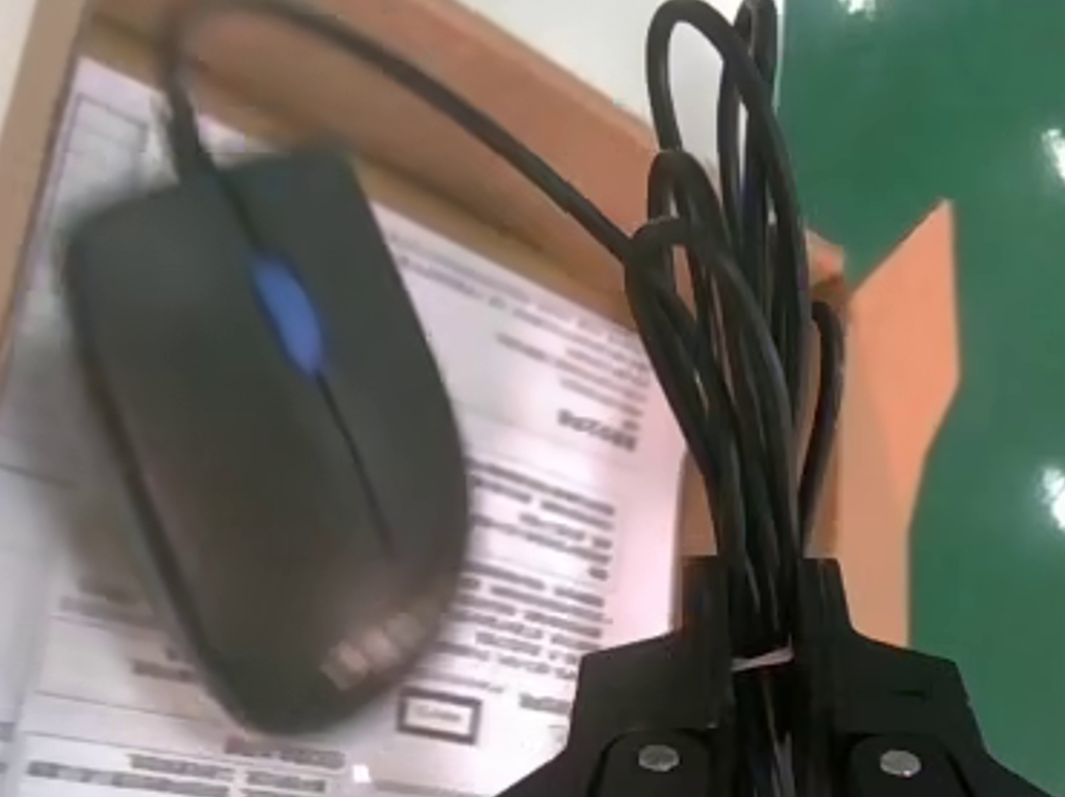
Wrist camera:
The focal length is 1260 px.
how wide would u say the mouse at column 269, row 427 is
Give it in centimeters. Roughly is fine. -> 7 centimeters
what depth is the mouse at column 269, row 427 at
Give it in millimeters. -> 239 millimeters
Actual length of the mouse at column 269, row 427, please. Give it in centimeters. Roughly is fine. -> 11 centimeters
